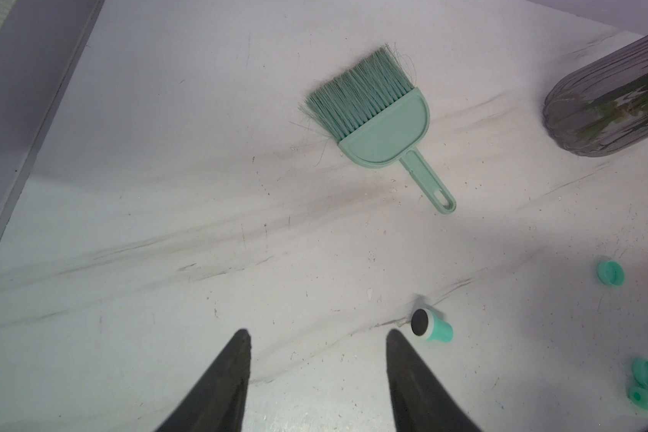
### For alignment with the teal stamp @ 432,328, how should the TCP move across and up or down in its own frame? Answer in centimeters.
right 10.1 cm / down 11.9 cm

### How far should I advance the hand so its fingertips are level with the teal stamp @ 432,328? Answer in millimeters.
100 mm

